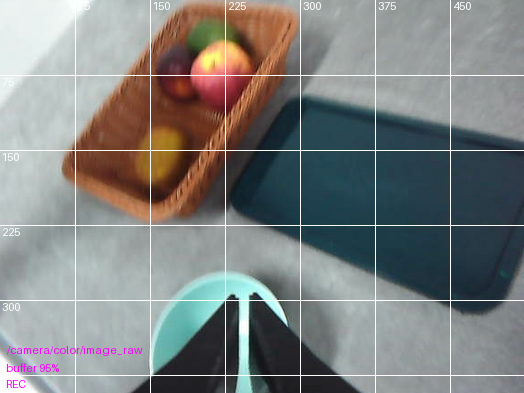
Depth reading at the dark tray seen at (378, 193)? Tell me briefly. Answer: Roughly 38.9cm.
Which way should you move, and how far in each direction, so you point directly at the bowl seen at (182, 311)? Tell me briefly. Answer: Roughly 5.3cm left and 14.1cm down.
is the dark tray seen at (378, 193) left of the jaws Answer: No.
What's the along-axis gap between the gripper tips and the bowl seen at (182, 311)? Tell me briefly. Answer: Looks like 19.9cm.
